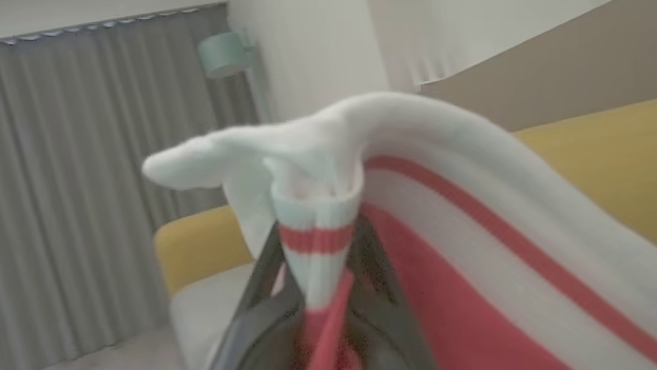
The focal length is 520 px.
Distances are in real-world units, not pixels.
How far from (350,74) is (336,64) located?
127mm

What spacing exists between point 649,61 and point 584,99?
0.571ft

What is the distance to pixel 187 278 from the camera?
264.6cm

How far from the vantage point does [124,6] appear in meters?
3.384

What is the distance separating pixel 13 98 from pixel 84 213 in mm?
836

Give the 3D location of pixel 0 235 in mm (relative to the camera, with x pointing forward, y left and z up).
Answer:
(3087, 2000, -311)

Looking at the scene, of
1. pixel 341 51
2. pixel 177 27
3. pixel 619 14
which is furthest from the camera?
pixel 177 27

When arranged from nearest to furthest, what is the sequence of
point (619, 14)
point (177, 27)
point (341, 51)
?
point (619, 14) < point (341, 51) < point (177, 27)

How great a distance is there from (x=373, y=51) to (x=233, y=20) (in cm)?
199.3

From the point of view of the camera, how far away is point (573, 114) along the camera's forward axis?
3.869ft

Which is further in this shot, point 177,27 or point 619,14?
point 177,27

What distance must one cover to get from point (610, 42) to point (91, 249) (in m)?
3.121

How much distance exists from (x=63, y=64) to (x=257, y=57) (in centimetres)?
124.6

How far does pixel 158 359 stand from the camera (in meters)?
2.610

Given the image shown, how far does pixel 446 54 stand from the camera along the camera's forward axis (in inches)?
77.10

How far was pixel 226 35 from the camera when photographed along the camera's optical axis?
307.8 cm

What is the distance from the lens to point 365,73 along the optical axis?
2.026 metres

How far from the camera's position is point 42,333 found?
312.7cm

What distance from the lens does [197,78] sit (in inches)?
140.41

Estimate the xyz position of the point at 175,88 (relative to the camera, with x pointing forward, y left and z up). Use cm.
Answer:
(350.8, 103.9, 66.1)

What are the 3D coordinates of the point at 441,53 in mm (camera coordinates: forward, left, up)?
(1955, -426, 496)

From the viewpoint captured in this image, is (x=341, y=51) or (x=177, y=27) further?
(x=177, y=27)
